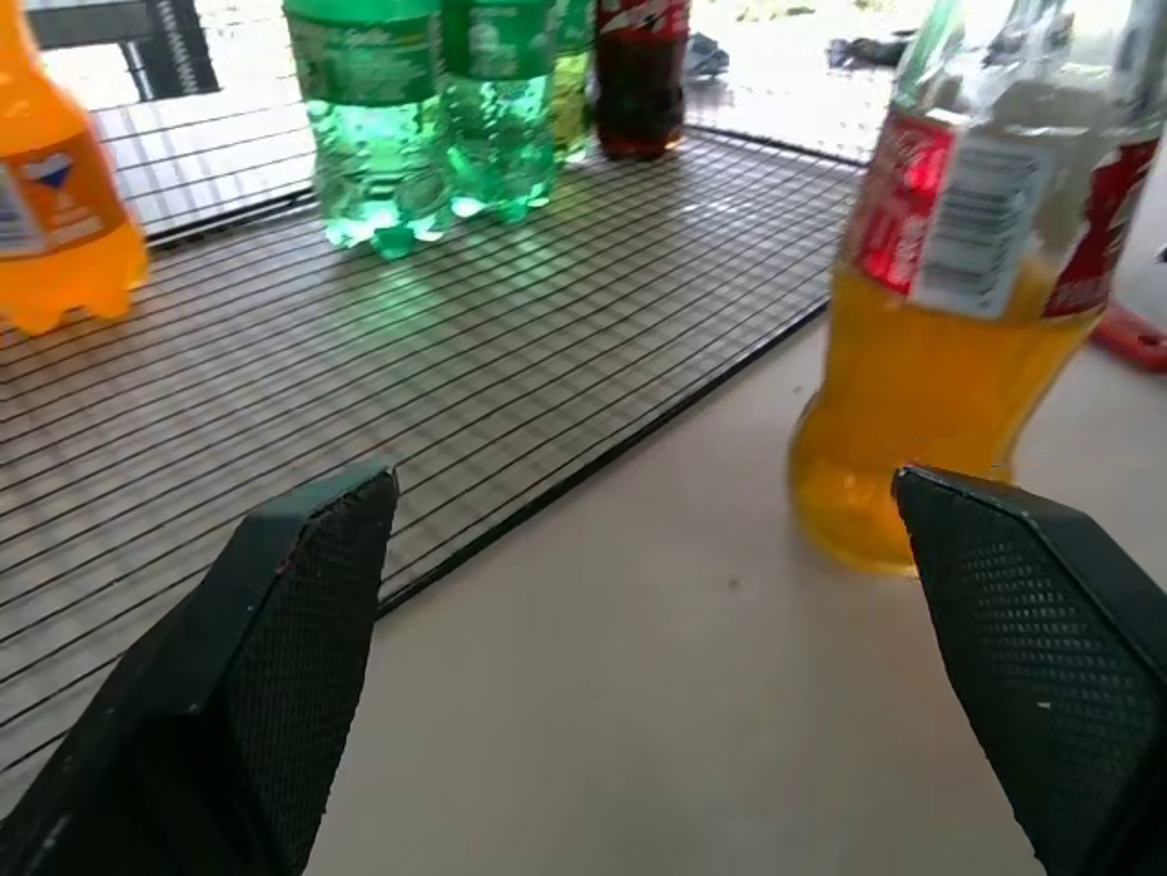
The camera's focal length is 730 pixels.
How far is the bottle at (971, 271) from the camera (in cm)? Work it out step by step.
Physical size ≈ 5.6 cm
Endpoints: (846, 232), (1100, 313)
Apparent size = √((1100 - 846)² + (313 - 232)²) = 267 px
Distance from the camera = focal length · physical size / apparent size = 730 · 5.6 / 267 = 15.3 cm
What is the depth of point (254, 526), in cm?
7.3
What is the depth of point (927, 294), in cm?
15.6
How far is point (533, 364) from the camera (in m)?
0.26
